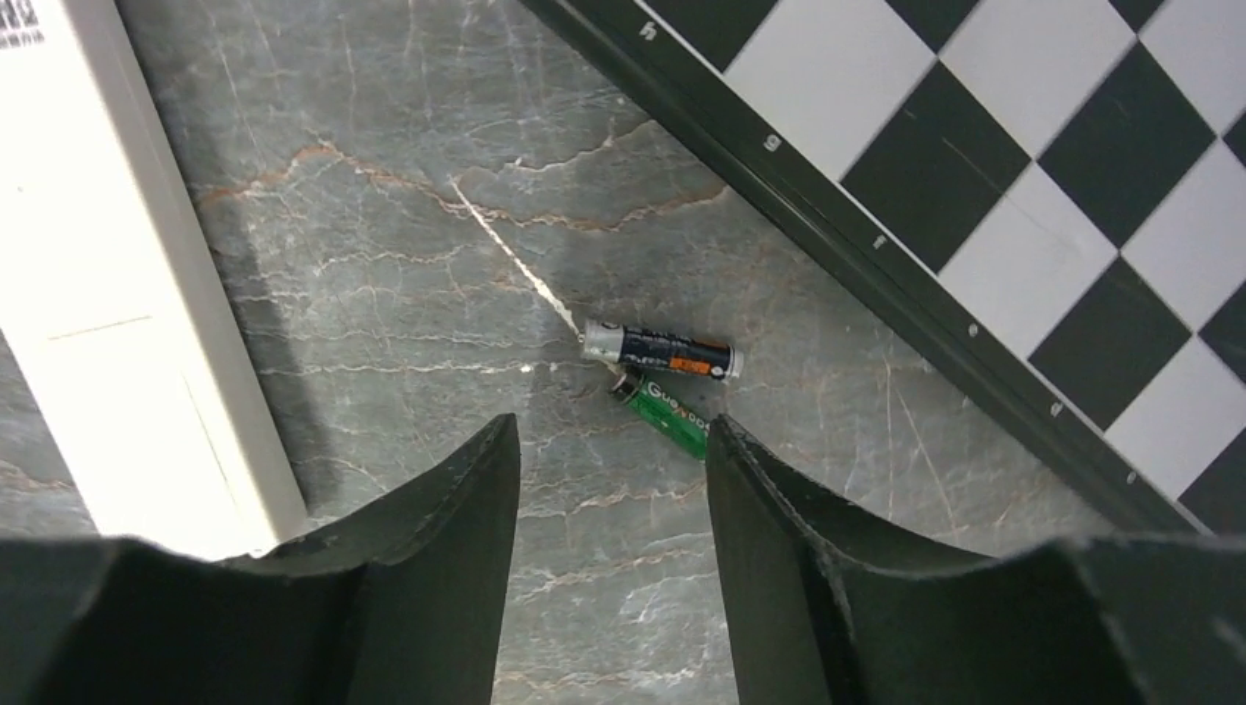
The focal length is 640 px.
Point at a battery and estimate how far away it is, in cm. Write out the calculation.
Position in the image: (616, 344)
Edges: (584, 338), (741, 366)
Size in pixels = √((741 − 584)² + (366 − 338)²) = 159 px
Real size ≈ 4.1 cm
Distance = focal length × real size / size in pixels = 640 × 4.1 / 159 = 16.5 cm
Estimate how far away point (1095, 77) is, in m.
0.148
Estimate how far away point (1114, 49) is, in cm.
14.7
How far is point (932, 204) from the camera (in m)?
0.150
